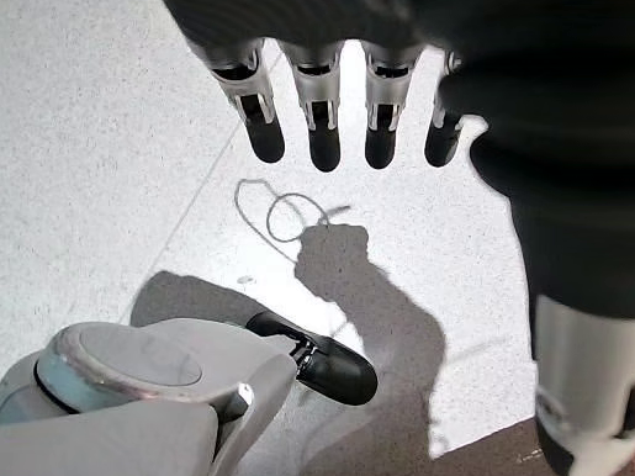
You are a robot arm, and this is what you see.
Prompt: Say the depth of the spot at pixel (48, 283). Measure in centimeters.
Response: ~65.0 cm

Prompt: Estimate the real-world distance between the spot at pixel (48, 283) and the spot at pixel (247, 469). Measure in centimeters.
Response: ~44.1 cm

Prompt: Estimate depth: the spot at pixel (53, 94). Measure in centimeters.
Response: ~70.5 cm

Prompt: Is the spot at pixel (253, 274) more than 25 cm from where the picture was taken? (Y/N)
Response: Y

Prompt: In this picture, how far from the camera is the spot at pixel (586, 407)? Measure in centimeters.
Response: ~8.3 cm

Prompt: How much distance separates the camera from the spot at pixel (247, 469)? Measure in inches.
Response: ~22.9 in

